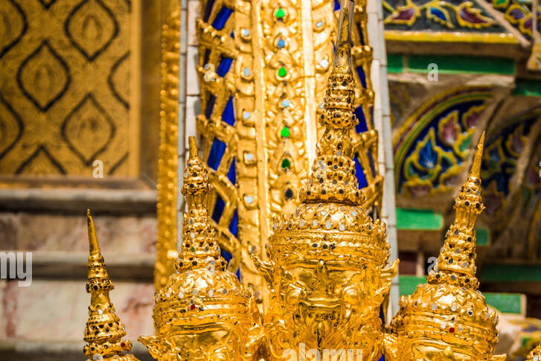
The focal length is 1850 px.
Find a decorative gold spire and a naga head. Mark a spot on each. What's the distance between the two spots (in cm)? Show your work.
Decorative gold spire: at (337, 128), depth ≈ 255.2 cm
Naga head: at (327, 251), depth ≈ 244.7 cm
Offset across the image ≈ 17.8 cm
Depth offset = 255.2 - 244.7 = 10.5 cm
Distance = √(offset across the image² + depth offset²) = √(17.8² + 10.5²) = 20.7 cm
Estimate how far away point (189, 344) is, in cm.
248.6
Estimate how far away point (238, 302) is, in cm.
250.6
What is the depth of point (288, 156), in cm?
290.6
